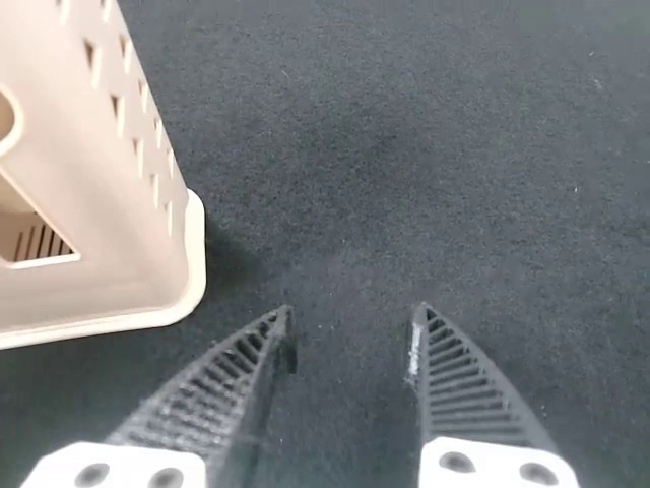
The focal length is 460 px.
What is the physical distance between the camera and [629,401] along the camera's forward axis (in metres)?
0.16

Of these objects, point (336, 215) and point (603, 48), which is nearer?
point (336, 215)

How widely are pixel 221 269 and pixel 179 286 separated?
0.02 metres

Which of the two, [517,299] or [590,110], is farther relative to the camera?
[590,110]

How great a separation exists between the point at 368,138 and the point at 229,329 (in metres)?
0.11

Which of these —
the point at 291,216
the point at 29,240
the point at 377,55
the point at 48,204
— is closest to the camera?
the point at 48,204

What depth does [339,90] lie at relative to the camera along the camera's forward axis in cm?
24.2

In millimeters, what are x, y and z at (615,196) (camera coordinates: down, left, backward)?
(-18, -132, -206)

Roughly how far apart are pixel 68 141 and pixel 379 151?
146 mm

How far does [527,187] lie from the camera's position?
210 millimetres

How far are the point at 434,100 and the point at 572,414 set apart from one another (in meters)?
0.16

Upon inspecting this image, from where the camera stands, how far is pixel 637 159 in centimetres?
21.7

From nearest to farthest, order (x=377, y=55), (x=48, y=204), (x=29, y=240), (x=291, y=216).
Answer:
(x=48, y=204) < (x=29, y=240) < (x=291, y=216) < (x=377, y=55)

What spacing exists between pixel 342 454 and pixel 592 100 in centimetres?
21.1

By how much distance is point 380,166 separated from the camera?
217mm

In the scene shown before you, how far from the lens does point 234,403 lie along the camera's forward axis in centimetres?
8.9

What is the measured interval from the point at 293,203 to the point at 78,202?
102 millimetres

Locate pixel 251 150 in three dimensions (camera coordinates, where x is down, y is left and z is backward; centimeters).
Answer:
(-4.2, 3.3, -22.2)

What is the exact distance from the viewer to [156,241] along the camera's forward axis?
14.7 centimetres

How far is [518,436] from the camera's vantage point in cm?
9.2

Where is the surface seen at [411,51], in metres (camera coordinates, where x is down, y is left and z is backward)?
(-0.103, -0.051, -0.257)

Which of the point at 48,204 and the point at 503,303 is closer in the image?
the point at 48,204

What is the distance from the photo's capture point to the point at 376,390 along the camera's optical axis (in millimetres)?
166
